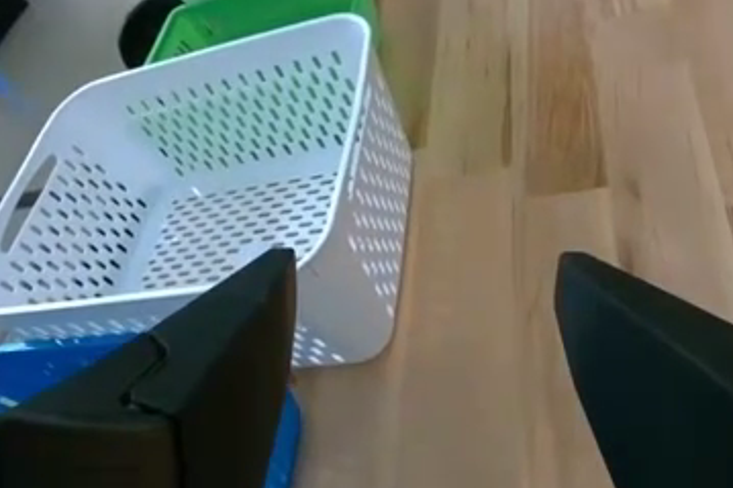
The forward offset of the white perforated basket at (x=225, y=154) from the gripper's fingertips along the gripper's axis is 27.6 centimetres.
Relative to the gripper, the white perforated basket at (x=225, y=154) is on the left.
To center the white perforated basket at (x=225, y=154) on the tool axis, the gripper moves 9.7 centimetres to the left and 6.6 centimetres down.
